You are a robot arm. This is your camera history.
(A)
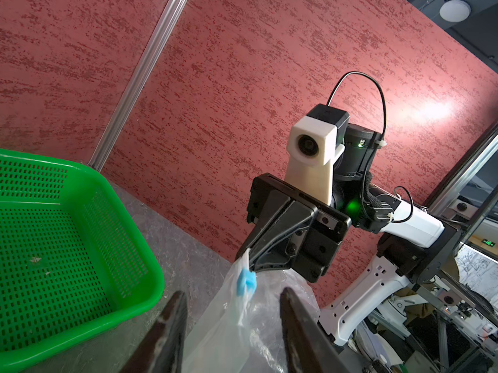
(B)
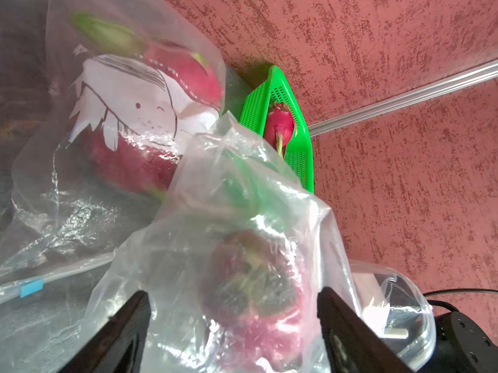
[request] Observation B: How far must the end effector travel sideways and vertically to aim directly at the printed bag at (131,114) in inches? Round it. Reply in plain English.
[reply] Along its own axes, the gripper should go toward the printed bag at (131,114) by 3 inches to the left and 2 inches up.
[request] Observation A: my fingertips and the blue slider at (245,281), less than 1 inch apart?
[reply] No.
